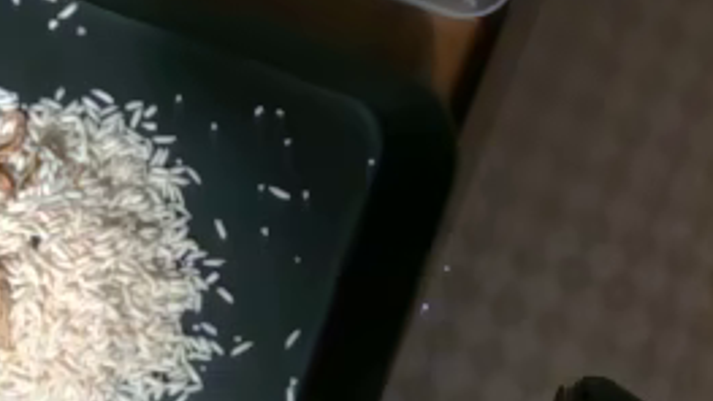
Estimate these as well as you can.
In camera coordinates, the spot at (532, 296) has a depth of 301 millimeters.
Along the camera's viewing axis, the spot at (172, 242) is 265 millimeters out.
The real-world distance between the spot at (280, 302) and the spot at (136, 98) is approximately 77 millimeters.
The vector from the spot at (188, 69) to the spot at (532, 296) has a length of 135 millimeters.
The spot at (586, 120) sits 299 millimeters from the camera.
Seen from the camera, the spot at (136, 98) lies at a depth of 259 millimeters.
